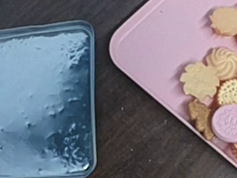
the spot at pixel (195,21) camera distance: 35.7 centimeters
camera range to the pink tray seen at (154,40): 35.5 centimeters
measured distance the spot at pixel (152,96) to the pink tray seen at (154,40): 6.9 centimeters
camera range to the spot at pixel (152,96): 33.7 centimeters
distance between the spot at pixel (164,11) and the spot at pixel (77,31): 11.0 centimeters
